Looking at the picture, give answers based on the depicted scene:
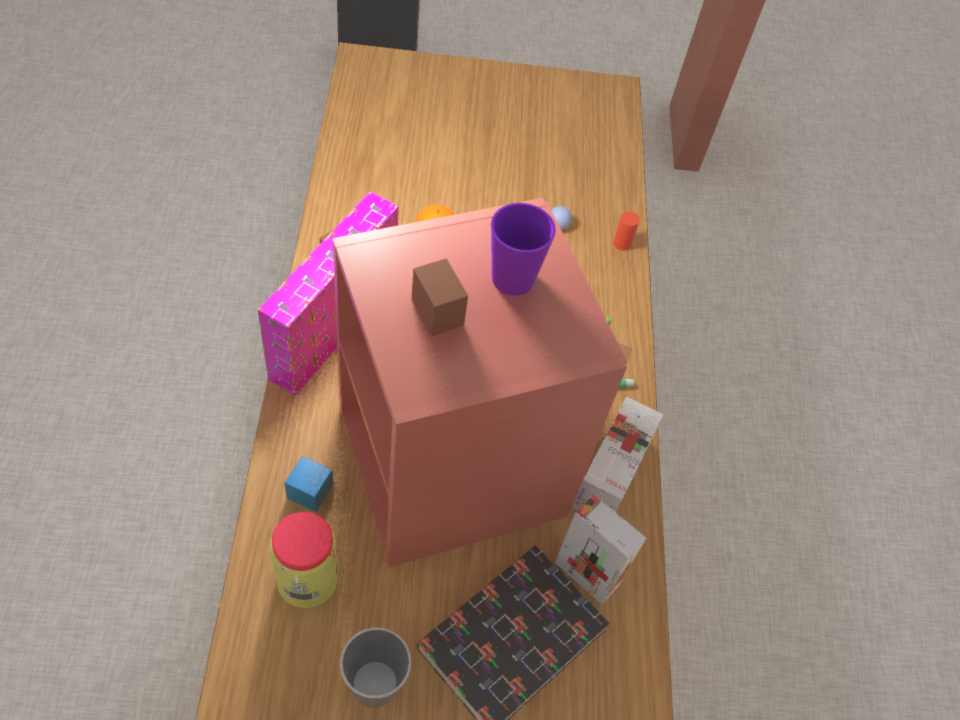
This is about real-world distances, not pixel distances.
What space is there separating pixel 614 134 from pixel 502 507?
905mm

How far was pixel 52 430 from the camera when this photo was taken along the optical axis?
2218mm

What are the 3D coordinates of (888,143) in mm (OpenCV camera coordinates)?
(1251, -663, 3030)

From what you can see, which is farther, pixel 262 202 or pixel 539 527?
pixel 262 202

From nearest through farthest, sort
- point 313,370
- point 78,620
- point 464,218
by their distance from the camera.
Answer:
point 464,218, point 313,370, point 78,620

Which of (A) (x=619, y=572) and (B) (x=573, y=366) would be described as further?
(A) (x=619, y=572)

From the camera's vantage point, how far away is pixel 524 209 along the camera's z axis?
45.20 inches

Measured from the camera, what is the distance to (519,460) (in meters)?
1.256

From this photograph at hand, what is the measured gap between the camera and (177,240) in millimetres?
2554

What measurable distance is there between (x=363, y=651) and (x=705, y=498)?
1198mm

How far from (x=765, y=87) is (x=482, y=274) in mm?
2252

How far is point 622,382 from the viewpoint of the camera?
1607 mm

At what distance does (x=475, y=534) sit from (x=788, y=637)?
1025 millimetres

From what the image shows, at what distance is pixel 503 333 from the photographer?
1.154 metres

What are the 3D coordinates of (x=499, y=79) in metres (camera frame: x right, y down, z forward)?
(0.040, -0.570, 2.010)

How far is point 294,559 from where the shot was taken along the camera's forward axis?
1.249 meters

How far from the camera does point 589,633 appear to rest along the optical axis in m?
1.351
